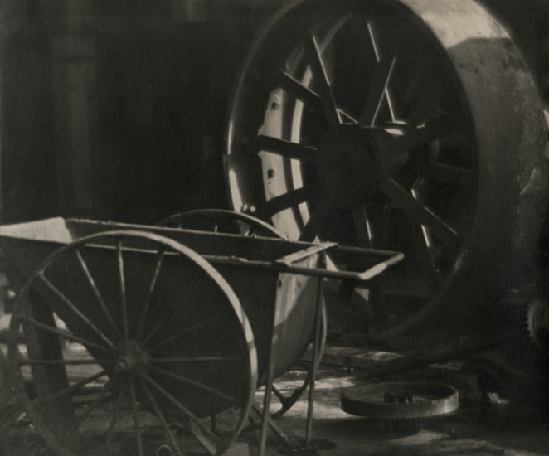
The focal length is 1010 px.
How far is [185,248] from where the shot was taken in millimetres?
4332

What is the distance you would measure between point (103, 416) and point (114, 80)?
11.1ft

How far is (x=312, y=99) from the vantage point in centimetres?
678

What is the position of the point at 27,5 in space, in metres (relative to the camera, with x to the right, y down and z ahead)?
(-1.95, -1.76, 7.95)

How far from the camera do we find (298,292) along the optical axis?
4.60 metres

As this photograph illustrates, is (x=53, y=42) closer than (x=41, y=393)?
No

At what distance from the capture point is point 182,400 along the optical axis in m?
4.61

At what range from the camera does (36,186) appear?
321 inches

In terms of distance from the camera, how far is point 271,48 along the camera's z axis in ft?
22.6

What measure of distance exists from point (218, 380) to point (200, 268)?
560mm

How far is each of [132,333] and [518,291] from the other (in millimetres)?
2410

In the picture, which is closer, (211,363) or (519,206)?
(211,363)

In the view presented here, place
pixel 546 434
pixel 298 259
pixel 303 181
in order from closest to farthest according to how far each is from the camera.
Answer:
pixel 298 259 < pixel 546 434 < pixel 303 181

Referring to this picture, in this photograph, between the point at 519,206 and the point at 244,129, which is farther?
the point at 244,129

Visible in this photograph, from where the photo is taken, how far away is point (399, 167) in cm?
625

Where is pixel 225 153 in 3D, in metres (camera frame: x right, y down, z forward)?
(-0.33, -0.51, 6.90)

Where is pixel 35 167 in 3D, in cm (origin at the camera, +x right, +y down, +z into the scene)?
(-193, -49, 812)

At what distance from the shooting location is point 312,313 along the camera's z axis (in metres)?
4.84

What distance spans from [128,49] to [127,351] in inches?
164

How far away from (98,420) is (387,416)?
1599mm

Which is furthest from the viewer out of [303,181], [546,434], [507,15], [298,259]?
[303,181]

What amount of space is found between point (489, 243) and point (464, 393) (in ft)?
2.82

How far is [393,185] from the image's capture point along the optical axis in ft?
20.2
